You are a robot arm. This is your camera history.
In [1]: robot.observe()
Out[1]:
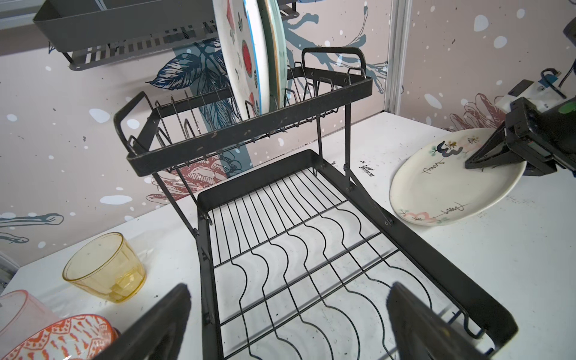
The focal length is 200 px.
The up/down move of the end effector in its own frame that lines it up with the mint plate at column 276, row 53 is 98 mm up.
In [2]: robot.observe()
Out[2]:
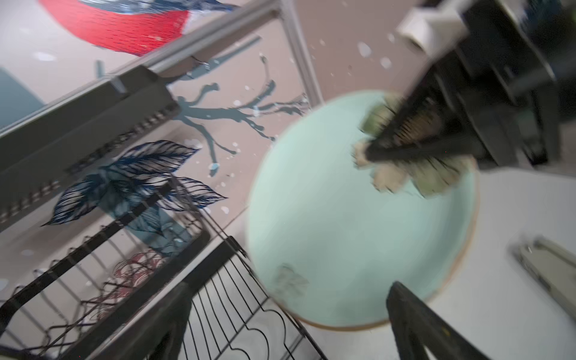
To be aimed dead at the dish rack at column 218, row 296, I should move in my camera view down.
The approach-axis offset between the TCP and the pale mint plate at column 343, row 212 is 86 mm.
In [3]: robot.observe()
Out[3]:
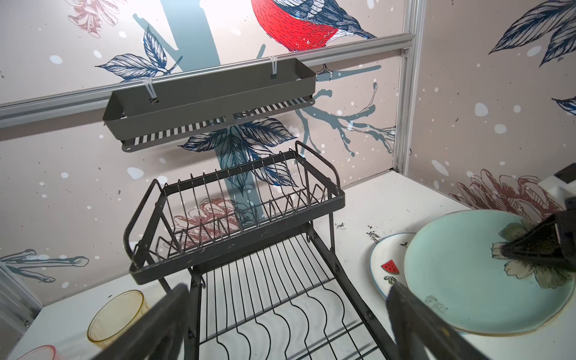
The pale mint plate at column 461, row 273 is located 378 mm from the end effector's fingertips.
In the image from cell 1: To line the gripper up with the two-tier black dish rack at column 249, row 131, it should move 34 mm to the left and 36 mm up.
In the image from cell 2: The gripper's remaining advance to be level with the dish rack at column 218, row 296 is 210 mm.
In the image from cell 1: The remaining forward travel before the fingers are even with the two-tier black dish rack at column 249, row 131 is 132 mm.
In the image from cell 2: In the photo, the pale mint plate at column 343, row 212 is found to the right of the gripper.
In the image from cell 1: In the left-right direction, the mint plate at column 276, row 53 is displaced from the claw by 7 mm to the left.
